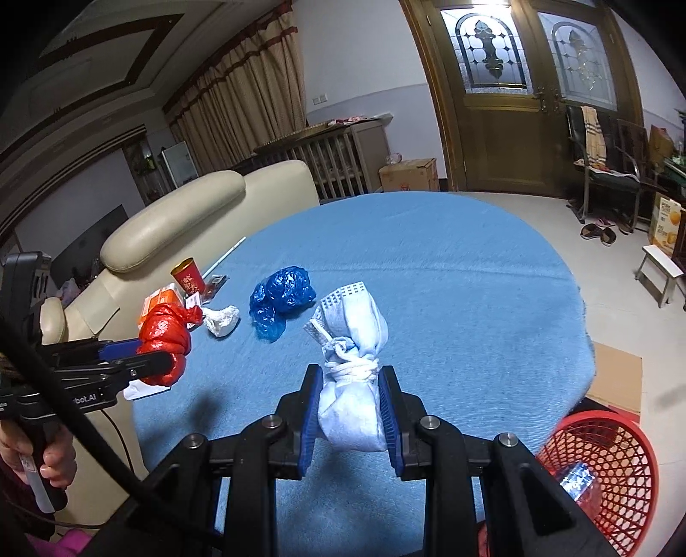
**Camera distance of the surface at (145,165) (centimeters)? Return JSON.**
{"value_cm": 297.8}

**What's the depth of the surface at (363,157) in this frame (centimeters)? Return JSON.**
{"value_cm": 192.8}

**Range to the surface at (391,183) (centimeters)? Return JSON.**
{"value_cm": 213.8}

**What depth does the camera see the surface at (476,467) at (centimeters)? Return JSON.**
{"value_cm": 6.0}

